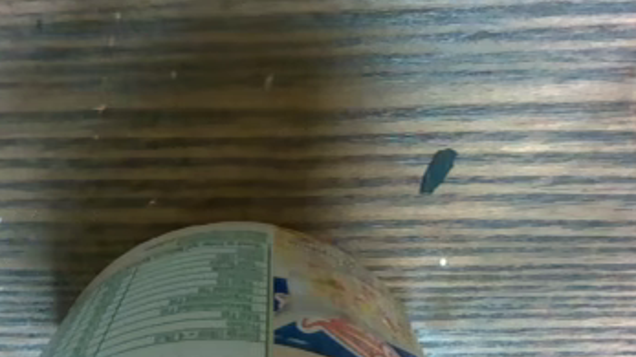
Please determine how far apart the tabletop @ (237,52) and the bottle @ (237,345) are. Around 2.0 inches.
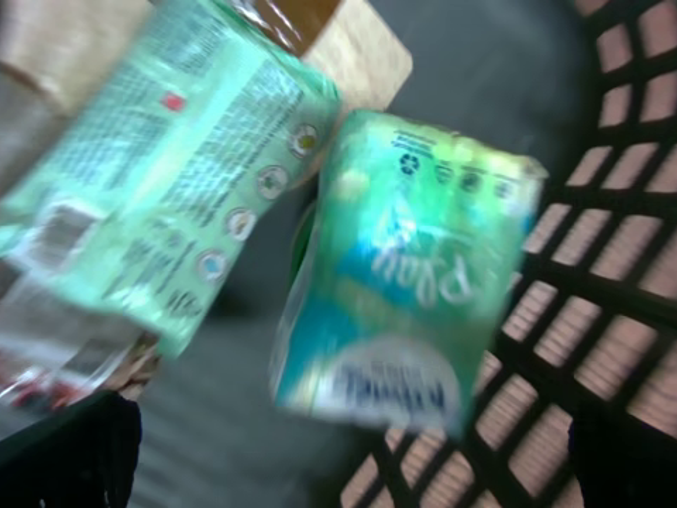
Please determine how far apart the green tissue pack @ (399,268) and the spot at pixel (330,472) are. Around 6.4 inches.
